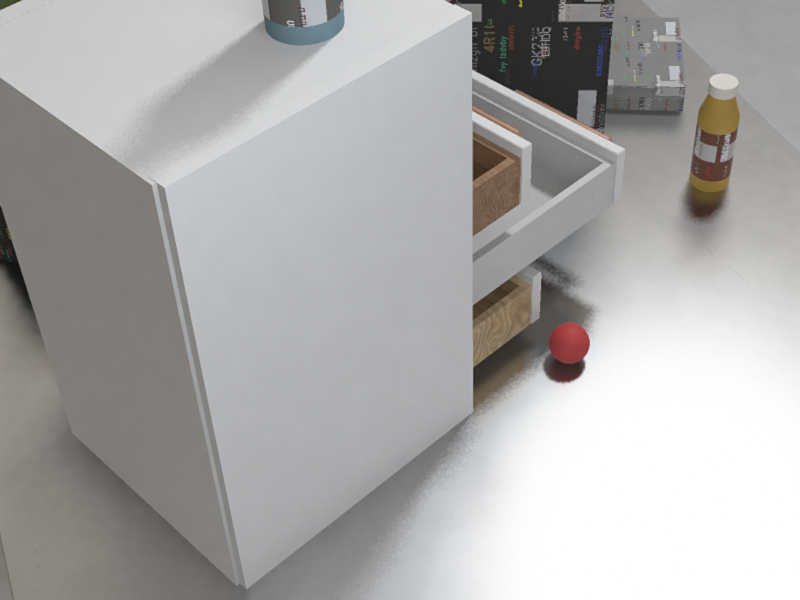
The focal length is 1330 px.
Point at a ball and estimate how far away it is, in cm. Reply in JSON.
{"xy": [569, 343], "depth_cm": 127.6}
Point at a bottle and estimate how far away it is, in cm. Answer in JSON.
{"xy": [715, 135], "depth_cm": 143.5}
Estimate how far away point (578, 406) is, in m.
1.262
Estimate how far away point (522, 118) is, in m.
1.344
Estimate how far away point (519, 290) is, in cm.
128.0
